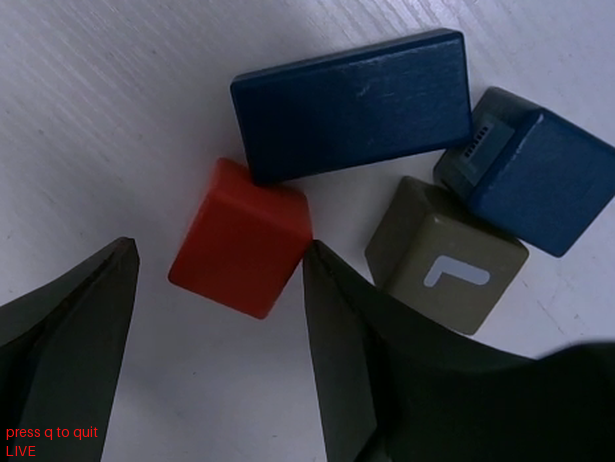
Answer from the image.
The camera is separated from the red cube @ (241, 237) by 133 mm.
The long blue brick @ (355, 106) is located 55 mm from the end effector's fingertips.
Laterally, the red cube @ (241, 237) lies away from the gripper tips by 6 mm to the right.
